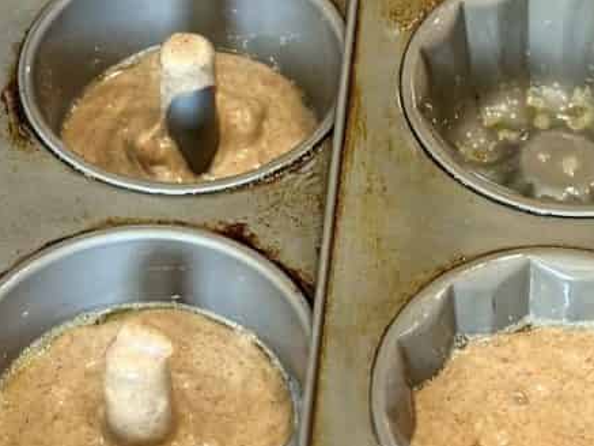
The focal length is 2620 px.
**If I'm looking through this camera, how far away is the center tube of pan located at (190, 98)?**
Roughly 0.742 m

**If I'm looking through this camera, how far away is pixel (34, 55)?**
Roughly 0.751 m

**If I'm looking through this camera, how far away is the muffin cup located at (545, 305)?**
Roughly 0.712 m

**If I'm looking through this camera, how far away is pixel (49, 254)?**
Roughly 0.701 m

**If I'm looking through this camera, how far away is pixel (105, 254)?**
Roughly 0.710 m

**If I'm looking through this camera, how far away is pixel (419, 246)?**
Roughly 0.702 m

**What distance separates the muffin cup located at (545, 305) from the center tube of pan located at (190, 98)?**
Roughly 0.117 m

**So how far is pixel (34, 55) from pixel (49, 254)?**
Roughly 0.073 m

